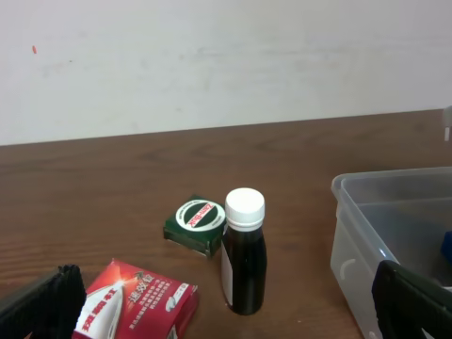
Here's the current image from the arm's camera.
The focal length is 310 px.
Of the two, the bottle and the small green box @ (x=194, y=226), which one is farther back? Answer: small green box
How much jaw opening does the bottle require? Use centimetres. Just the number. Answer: 3.6
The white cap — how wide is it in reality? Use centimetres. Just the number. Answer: 2.8
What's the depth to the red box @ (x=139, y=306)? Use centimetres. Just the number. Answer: 24.0
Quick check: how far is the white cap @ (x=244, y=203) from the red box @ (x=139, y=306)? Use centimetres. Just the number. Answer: 11.7
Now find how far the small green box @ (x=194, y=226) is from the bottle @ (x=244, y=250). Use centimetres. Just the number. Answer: 11.0
